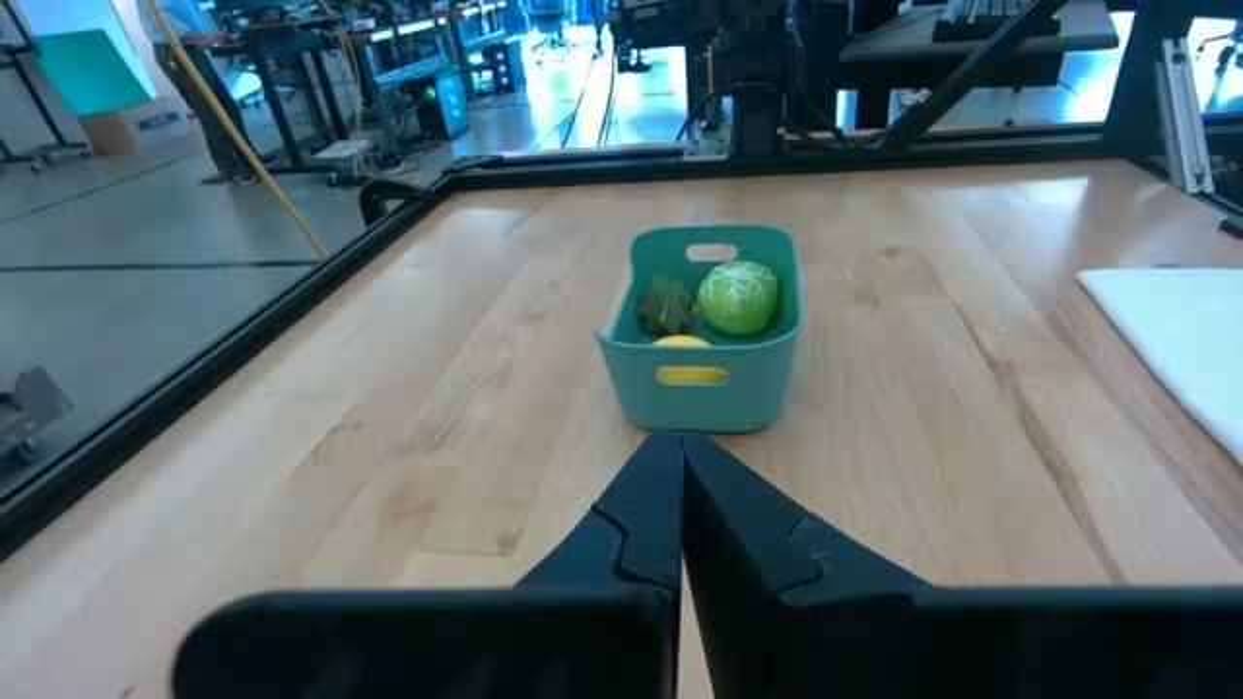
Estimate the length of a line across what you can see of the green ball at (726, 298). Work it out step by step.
Real size ≈ 4.9 cm
Opposite edges: (698, 298), (777, 298)
Size in pixels = 777 - 698 = 79 px
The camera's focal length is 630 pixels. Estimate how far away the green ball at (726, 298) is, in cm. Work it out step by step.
Depth = focal length × real size / size in pixels = 630 × 4.9 / 79 = 39.1 cm
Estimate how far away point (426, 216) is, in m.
0.687
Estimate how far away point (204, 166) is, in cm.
486.2
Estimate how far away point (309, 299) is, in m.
0.518
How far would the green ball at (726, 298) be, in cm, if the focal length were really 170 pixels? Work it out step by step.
Depth = focal length × real size / size in pixels = 170 × 4.9 / 79 = 10.5 cm
